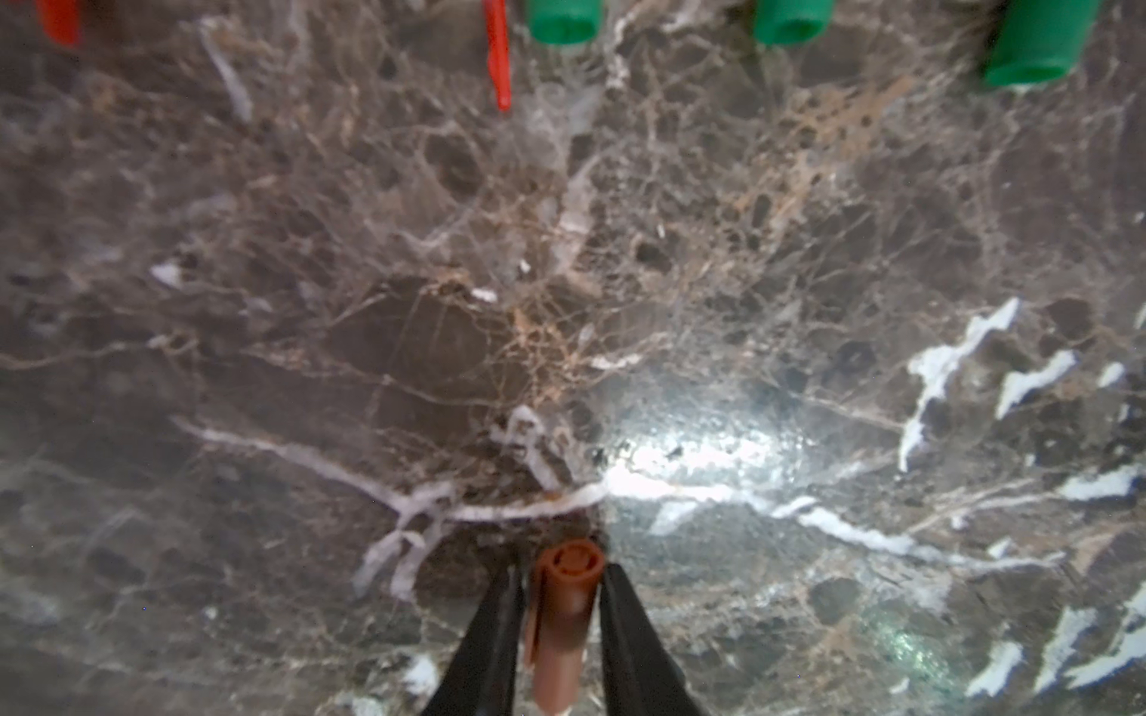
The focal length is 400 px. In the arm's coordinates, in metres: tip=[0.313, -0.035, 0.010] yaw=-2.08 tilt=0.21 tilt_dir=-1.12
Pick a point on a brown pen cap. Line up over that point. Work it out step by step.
Brown pen cap: pixel (570, 565)
Going straight down, the gripper lands at: (554, 589)
Gap right in the image ~ 0.003 m
Gap up in the image ~ 0.010 m
Image right, in the arm's axes = (cos(yaw), sin(yaw)) = (cos(-2.08), sin(-2.08)) = (-0.487, -0.873)
Image up, in the arm's axes = (-sin(yaw), cos(yaw)) = (0.873, -0.487)
Move = gap right * image right + gap up * image up = 0.003 * (-0.487, -0.873) + 0.010 * (0.873, -0.487) = (0.007, -0.007) m
Target = tip + move = (0.313, -0.035) + (0.007, -0.007) = (0.320, -0.042) m
Distance to move = sqrt(0.007**2 + (-0.007)**2) = 0.010 m
Lined up already (within 0.02 m)? 0.010 < 0.02, so yes
